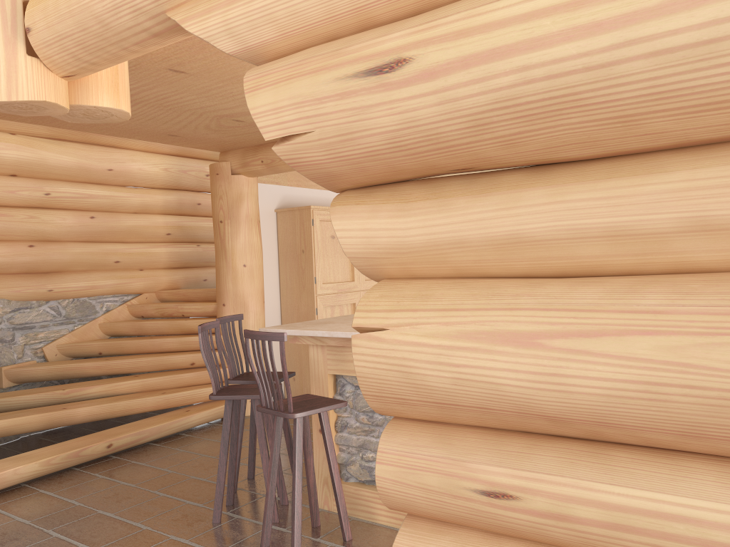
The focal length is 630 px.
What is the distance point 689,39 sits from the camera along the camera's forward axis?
1381mm

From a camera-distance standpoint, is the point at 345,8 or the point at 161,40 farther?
the point at 161,40

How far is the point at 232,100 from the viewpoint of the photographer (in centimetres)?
508

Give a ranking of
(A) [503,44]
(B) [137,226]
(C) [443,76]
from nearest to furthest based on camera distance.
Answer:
(A) [503,44] → (C) [443,76] → (B) [137,226]

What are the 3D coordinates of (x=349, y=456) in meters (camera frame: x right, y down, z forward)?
(-0.10, 1.25, 4.32)

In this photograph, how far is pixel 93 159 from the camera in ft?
23.6

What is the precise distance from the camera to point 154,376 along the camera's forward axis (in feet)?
22.3

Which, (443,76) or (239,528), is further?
(239,528)

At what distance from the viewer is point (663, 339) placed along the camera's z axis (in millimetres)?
1475

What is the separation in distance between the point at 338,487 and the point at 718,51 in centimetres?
317

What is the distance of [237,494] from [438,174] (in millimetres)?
3507

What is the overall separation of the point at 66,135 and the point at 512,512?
22.5 feet

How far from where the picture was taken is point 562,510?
5.39ft

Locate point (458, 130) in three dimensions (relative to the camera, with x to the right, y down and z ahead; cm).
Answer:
(26, -40, 177)

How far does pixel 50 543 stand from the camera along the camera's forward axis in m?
4.00

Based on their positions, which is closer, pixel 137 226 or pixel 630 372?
pixel 630 372

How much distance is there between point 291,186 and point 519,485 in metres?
6.83

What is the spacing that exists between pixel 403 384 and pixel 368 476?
2477mm

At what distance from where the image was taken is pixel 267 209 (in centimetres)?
784

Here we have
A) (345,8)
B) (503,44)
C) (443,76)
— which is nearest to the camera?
(503,44)

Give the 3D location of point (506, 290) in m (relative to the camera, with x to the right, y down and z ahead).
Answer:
(0.40, 0.05, 1.78)

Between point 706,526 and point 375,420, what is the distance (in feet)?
9.18

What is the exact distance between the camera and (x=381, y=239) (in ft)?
6.73
